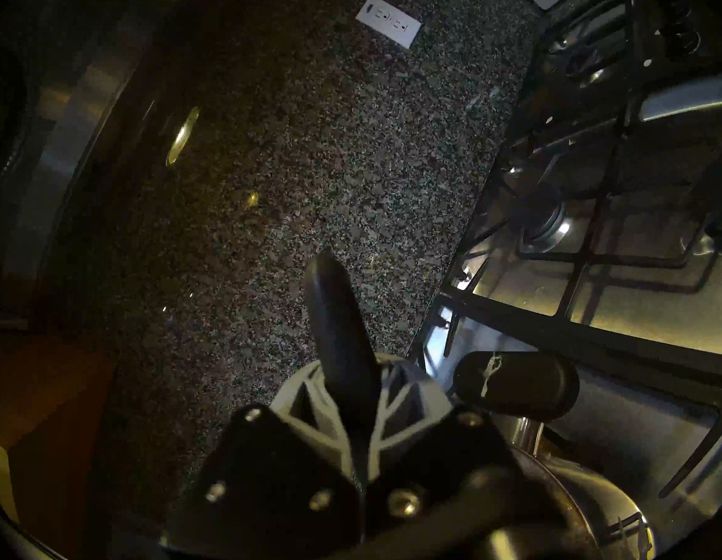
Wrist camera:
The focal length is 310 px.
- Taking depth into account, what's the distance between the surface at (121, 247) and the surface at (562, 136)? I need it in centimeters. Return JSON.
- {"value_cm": 67.3}
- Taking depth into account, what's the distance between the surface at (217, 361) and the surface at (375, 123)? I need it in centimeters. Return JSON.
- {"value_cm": 48.8}
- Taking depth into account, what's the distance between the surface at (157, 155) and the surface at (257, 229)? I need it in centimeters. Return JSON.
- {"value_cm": 19.7}
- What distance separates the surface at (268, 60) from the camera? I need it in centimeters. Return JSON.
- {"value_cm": 45.8}
